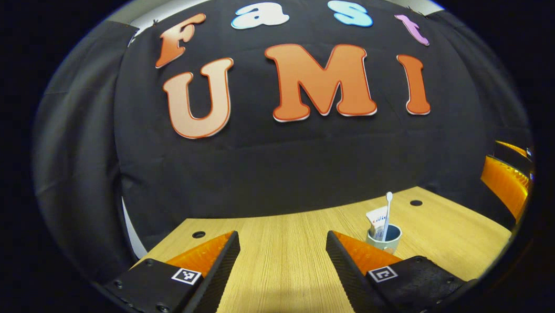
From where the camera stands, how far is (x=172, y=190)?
1.967 feet

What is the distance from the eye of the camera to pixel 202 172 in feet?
1.915

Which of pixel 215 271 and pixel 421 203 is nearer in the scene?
pixel 215 271

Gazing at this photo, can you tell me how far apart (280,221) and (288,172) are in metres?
0.210

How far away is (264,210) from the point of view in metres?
0.617

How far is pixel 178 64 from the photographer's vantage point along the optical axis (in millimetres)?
484

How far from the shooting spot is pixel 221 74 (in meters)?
0.503

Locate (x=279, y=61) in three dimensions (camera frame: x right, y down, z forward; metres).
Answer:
(0.003, -0.361, 0.478)

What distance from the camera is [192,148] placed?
0.565 m

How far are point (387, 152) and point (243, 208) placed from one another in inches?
23.86

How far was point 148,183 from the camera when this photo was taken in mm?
593

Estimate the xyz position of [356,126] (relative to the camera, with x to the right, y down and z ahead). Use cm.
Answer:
(27.2, -11.9, 52.6)

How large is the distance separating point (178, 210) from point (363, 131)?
2.758ft

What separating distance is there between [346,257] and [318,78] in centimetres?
55.8

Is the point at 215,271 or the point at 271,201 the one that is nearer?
the point at 215,271

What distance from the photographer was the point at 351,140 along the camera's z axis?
0.539 metres

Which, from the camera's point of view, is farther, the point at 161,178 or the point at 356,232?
the point at 161,178
